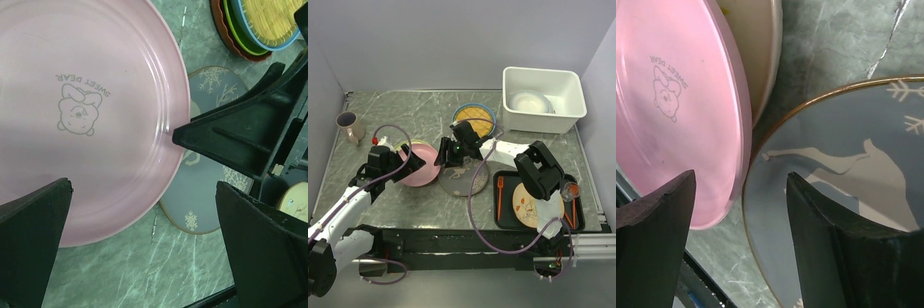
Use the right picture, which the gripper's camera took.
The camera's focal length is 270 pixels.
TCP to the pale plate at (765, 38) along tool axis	61 mm
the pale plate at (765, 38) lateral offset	14 mm right
